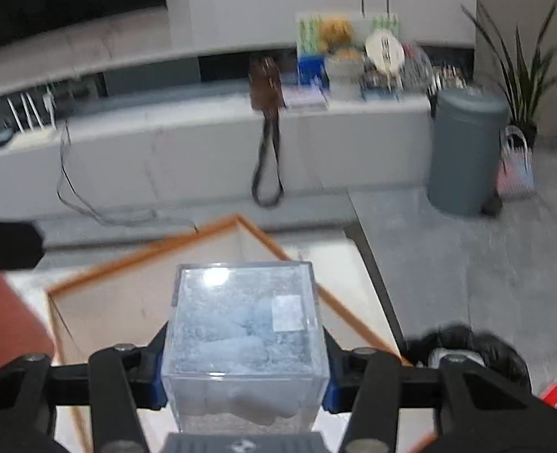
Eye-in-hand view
(1) depth from camera for the spot at 295,287
[A] 0.21 meters
[B] 0.12 meters
[C] 0.36 meters
[D] 0.62 meters
Solution: [B] 0.12 meters
(2) How far into the scene is the spot at 316,210, counting from the camera?
[A] 2.87 meters
[B] 1.41 meters
Solution: [B] 1.41 meters
(3) What distance is the spot at 484,241 from the camera at?
[A] 1.20 meters
[B] 0.82 meters
Solution: [A] 1.20 meters
(4) How far does the camera sit from the spot at 184,230?
[A] 1.35 meters
[B] 2.71 meters
Solution: [A] 1.35 meters
(5) From where the camera stands, is the spot at 490,237 or the spot at 384,196 closer?
[A] the spot at 384,196
[B] the spot at 490,237
Solution: [B] the spot at 490,237
(6) Is the spot at 81,19 in excess of 0.6 meters from the lens?
[A] No
[B] Yes
Solution: [B] Yes
(7) Straight-line distance, the spot at 184,230 to the spot at 484,241?
[A] 0.97 meters
[B] 0.29 meters
[C] 0.44 meters
[D] 0.65 meters
Solution: [A] 0.97 meters
